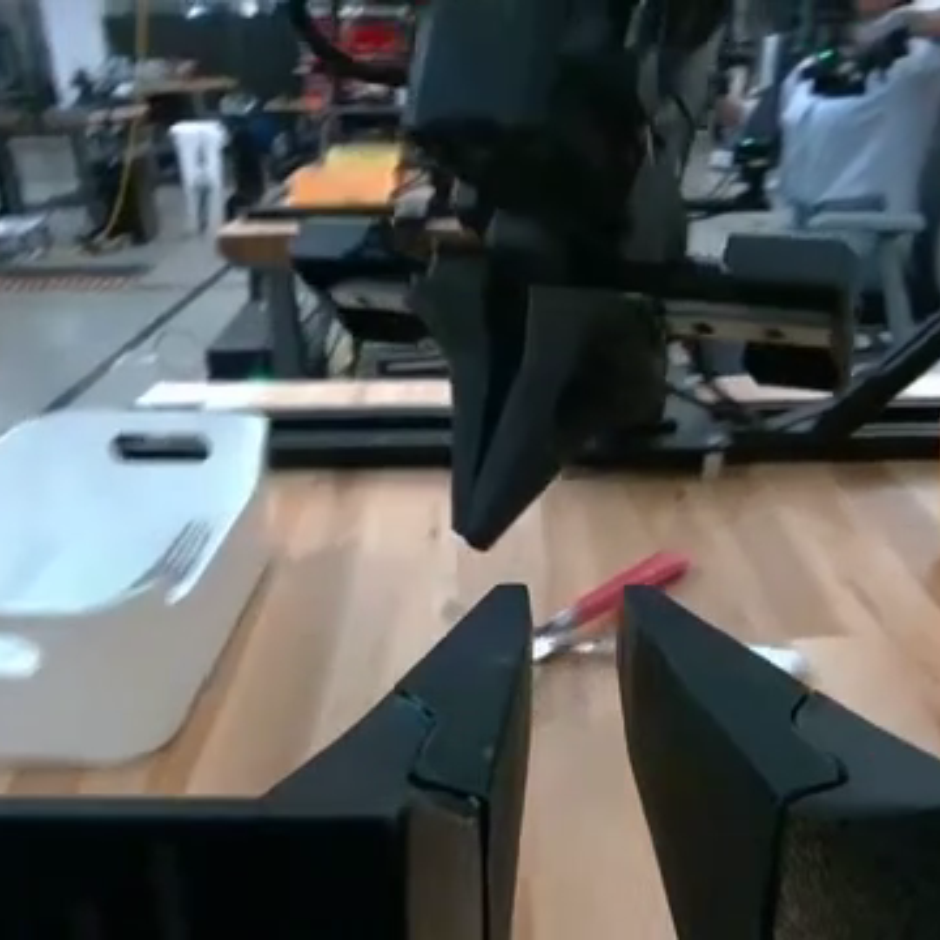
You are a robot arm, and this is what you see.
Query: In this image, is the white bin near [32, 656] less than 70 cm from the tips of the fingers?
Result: yep
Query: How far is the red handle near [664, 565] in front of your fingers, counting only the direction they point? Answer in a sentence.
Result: Projected onto the approach axis, the distance from the fingertips to the red handle near [664, 565] comes to 32.7 cm.
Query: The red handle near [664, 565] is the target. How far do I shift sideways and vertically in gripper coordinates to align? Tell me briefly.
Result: Move 7.7 cm right and 15.0 cm down.
